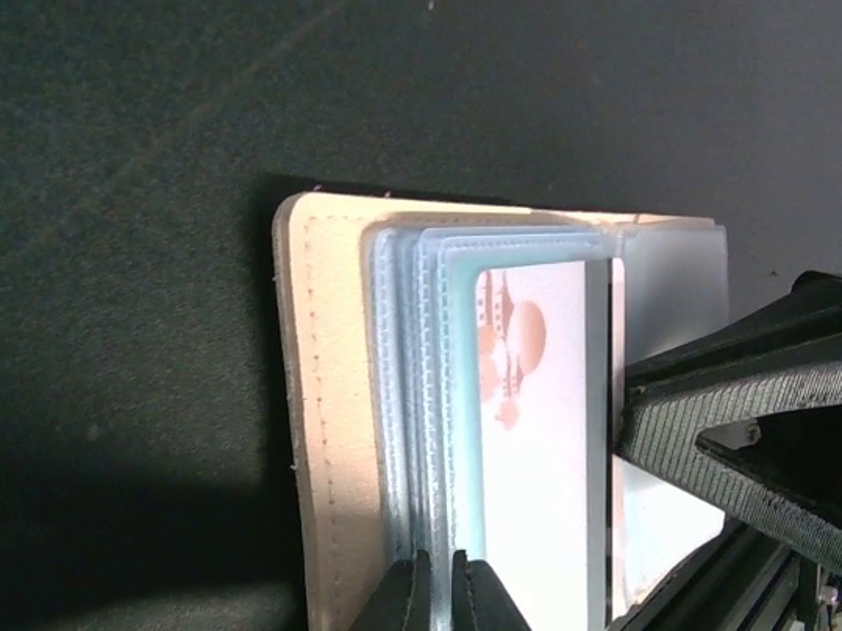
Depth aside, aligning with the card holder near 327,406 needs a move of two centimetres to the left and three centimetres up.
